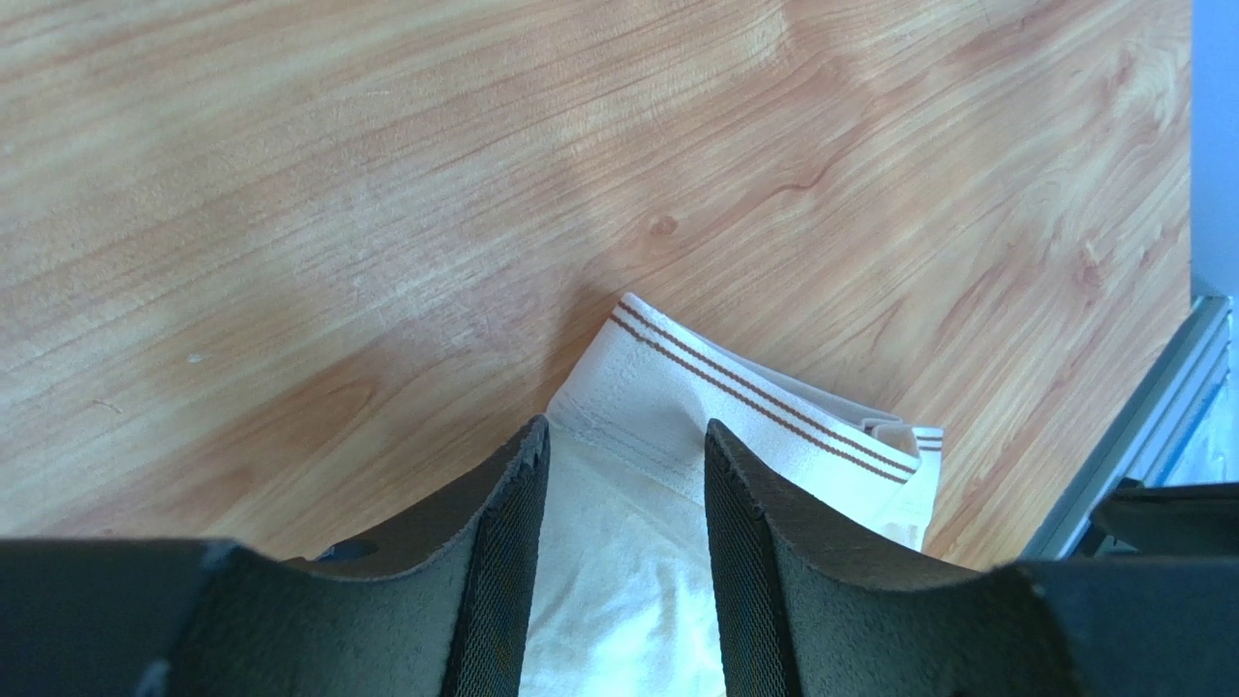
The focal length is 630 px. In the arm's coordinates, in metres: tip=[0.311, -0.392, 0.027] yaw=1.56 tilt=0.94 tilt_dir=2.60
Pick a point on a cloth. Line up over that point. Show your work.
Cloth: pixel (654, 422)
Where the gripper would land: (604, 427)
Error right in the image ≈ 0.011 m
Error up in the image ≈ 0.001 m
Image right, in the arm's axes = (cos(yaw), sin(yaw)) = (cos(1.56), sin(1.56)) = (0.011, 1.000)
Image up, in the arm's axes = (-sin(yaw), cos(yaw)) = (-1.000, 0.011)
Move = error right × image right + error up × image up = 0.011 × (0.011, 1.000) + 0.001 × (-1.000, 0.011) = (-0.001, 0.011) m
New position = tip + move = (0.311, -0.392) + (-0.001, 0.011) = (0.310, -0.381) m
Distance to move = √((-0.001)² + 0.011²) = 0.011 m
Lined up before moving (within 0.02 m)? 0.011 < 0.02, so yes
